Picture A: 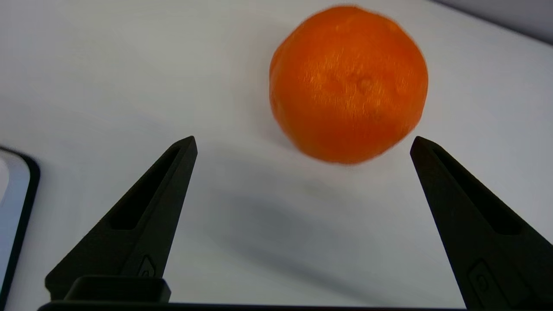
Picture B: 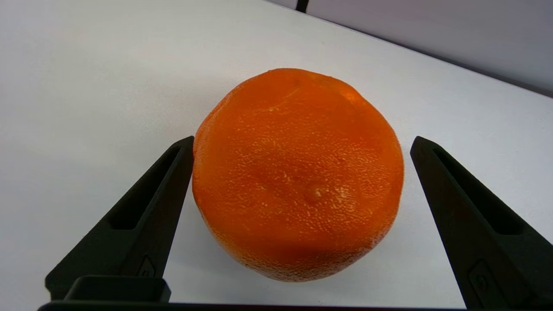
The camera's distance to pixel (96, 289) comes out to 6 centimeters.
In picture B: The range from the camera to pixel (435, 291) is 23 centimeters.
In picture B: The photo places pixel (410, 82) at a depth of 24 centimeters.
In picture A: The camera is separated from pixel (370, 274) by 26 centimeters.
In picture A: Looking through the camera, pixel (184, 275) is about 24 centimeters away.
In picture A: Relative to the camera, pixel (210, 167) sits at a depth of 24 centimeters.
